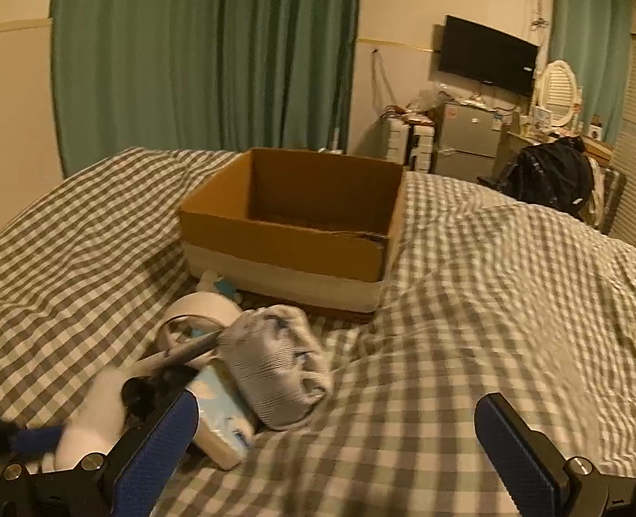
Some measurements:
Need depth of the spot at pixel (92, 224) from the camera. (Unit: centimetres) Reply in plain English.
It's roughly 36.4 cm from the lens.

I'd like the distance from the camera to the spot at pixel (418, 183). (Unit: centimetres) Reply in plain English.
The depth is 58.2 cm.

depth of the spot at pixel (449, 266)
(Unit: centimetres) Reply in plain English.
Maybe 34.2 cm.

